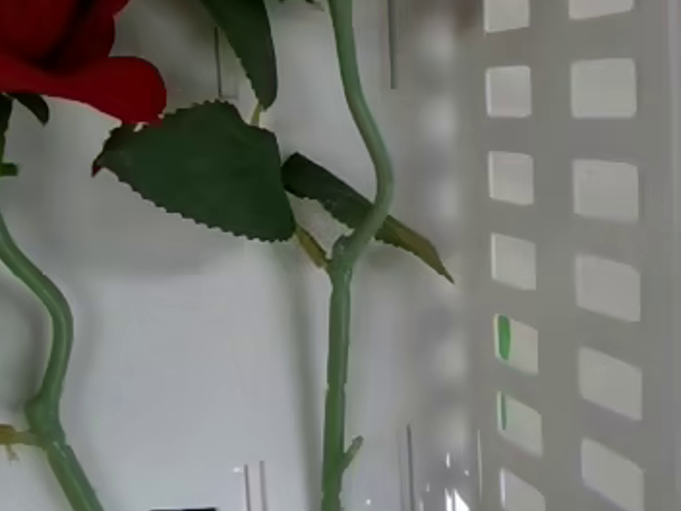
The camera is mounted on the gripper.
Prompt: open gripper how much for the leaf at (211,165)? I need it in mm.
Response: I'd say 28 millimeters.

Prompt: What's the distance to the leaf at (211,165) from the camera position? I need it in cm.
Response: I'd say 17.3 centimeters.

